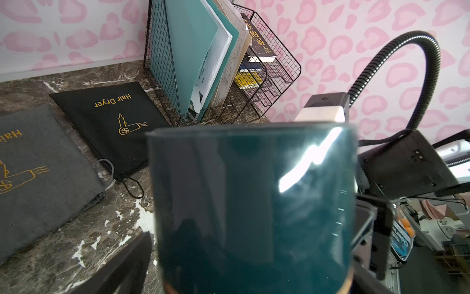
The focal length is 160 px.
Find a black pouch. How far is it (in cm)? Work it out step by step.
Position in the image: (113, 113)
Endpoints: (91, 149), (152, 102)
Size in pixels = √((152 − 91)² + (149 − 102)²) = 77 px
Real size ≈ 19.8 cm
Depth = focal length × real size / size in pixels = 160 × 19.8 / 77 = 41.1 cm
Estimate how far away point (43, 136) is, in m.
0.345
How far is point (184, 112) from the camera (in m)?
0.472
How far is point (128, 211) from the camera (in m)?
0.366
